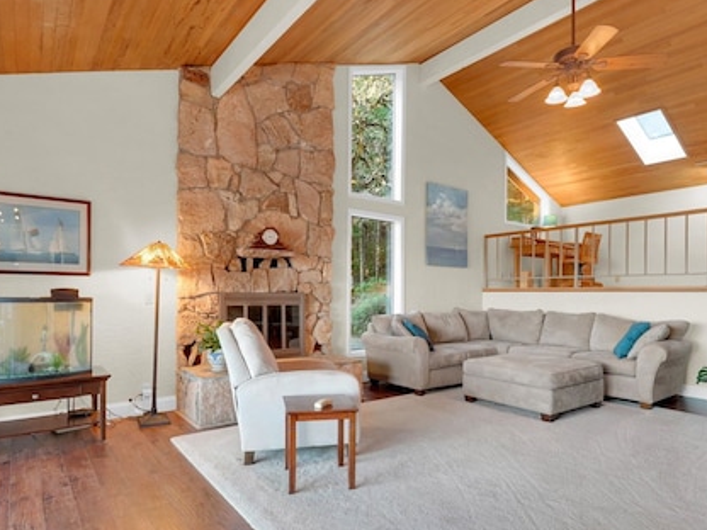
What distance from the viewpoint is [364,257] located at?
6.37m

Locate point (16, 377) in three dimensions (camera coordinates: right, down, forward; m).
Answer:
(-2.30, 0.77, 3.22)

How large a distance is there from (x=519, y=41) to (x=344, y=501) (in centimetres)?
563

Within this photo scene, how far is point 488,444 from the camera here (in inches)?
139

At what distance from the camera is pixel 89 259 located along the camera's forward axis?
160 inches

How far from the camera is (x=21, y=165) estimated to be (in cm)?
377

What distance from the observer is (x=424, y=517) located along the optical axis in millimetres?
2385

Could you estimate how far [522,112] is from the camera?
24.0ft

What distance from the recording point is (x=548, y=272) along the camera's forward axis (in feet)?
23.9

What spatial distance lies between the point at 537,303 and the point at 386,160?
9.36 feet

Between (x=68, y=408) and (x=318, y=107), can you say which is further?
(x=318, y=107)

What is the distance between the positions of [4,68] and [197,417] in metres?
3.05

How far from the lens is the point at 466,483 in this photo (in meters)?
2.81

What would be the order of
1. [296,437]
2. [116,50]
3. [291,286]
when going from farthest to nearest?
[291,286] > [116,50] > [296,437]

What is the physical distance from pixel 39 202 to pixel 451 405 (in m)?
3.97

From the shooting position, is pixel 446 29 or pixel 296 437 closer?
pixel 296 437

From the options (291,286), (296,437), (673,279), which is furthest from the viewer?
(673,279)

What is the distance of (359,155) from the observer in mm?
6432

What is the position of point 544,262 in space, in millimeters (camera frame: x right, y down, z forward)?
(2879, -30, 7594)

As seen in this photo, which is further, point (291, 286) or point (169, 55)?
point (291, 286)

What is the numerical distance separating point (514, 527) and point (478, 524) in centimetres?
16

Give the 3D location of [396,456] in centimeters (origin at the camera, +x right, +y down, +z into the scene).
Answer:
(28, 127, 324)

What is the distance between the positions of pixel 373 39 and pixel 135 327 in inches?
154
